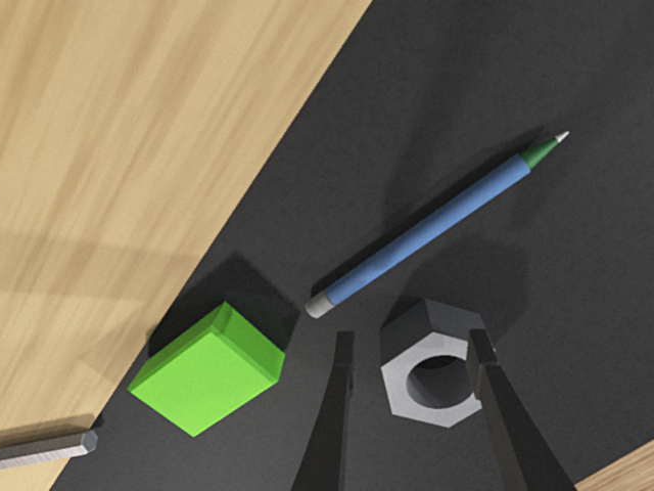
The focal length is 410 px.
What's the depth of the block at pixel (208, 370) in this frame? Measure in inches.
Close to 5.8 inches.
the depth at the nut at pixel (420, 342)? Measure in inches.
It's roughly 5.2 inches from the lens.
Which has the larger depth value, point (600, 11) or point (643, 291)?
That's point (643, 291).
From this vantage point, how far off is point (434, 105)? Measure in inches.
Looks like 4.7 inches.
Is point (528, 405) at less than 10 inches from the camera? (yes/no)
Yes.
